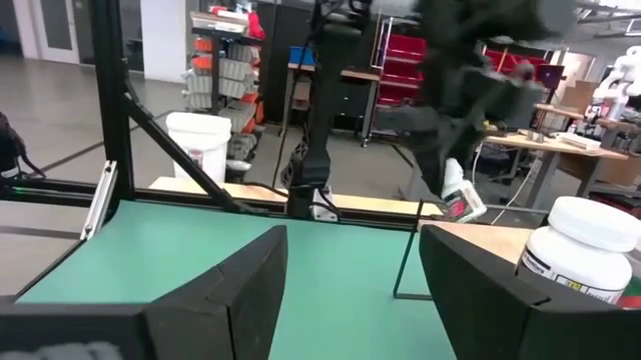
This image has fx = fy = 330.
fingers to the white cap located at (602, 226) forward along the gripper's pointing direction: 4 inches
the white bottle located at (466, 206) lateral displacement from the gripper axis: right: 6 inches
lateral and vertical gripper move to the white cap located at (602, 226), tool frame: right: 7 inches and down: 2 inches
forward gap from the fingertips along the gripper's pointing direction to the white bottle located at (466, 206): 9 inches
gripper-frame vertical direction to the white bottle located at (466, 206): down
